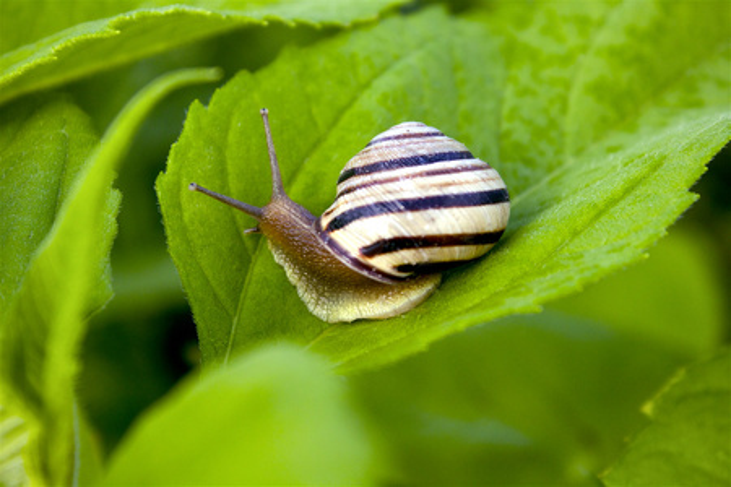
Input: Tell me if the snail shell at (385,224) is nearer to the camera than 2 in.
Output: No.
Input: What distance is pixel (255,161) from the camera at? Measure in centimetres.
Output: 12.8 cm.
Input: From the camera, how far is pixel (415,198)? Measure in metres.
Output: 0.124 m.
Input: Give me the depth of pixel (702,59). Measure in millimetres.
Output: 149 mm.
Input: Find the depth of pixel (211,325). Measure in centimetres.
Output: 11.7 cm.
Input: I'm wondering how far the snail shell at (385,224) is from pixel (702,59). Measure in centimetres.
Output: 5.5 cm.
